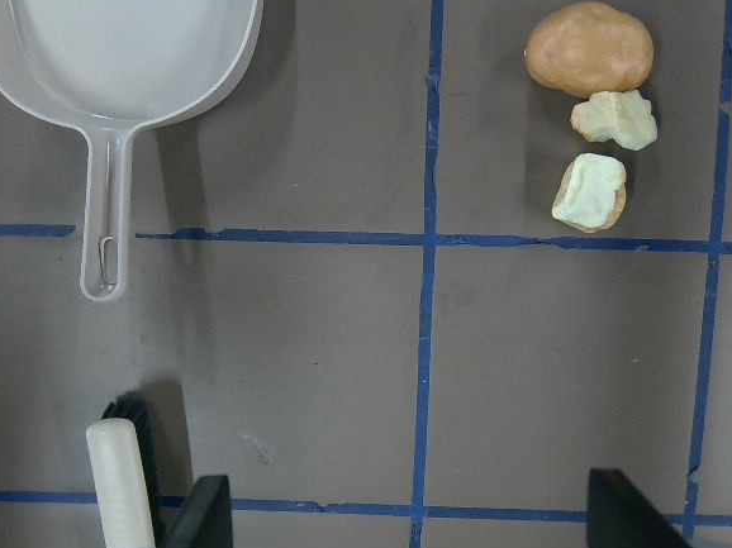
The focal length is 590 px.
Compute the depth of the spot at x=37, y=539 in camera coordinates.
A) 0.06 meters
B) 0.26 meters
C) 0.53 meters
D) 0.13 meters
C
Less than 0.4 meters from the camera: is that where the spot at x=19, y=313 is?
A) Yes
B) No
B
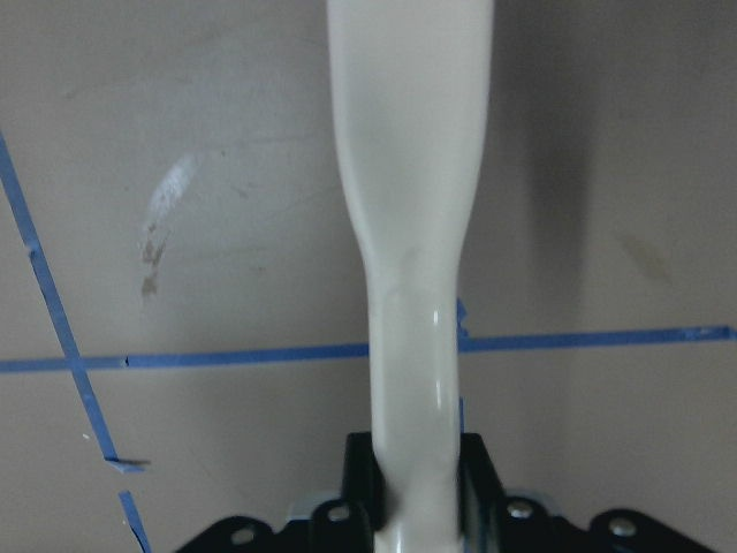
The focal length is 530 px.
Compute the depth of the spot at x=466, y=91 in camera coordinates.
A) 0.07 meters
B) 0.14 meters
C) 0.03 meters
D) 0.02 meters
B
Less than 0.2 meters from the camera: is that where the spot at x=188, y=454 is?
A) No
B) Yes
A
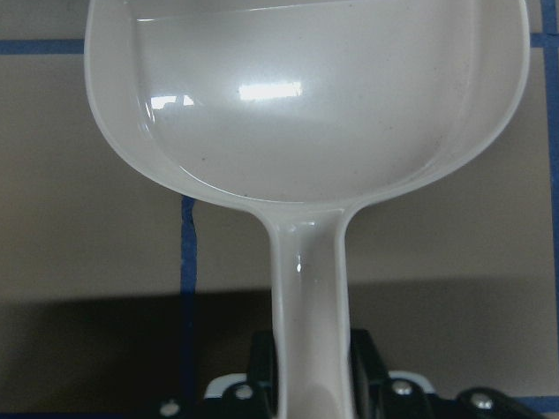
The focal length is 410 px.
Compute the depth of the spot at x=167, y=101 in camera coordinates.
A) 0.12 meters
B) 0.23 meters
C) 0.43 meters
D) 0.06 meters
B
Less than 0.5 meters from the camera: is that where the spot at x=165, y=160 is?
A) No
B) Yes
B
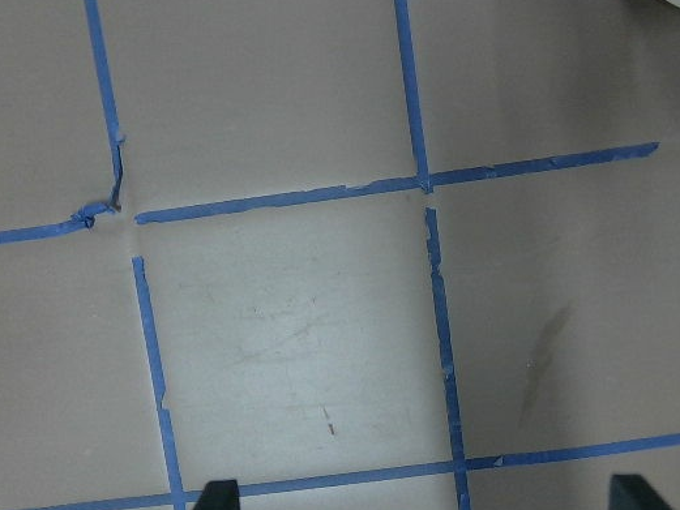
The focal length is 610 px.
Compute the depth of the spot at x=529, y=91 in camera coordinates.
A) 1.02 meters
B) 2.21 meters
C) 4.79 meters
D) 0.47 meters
D
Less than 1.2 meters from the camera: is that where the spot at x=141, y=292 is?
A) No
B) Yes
B
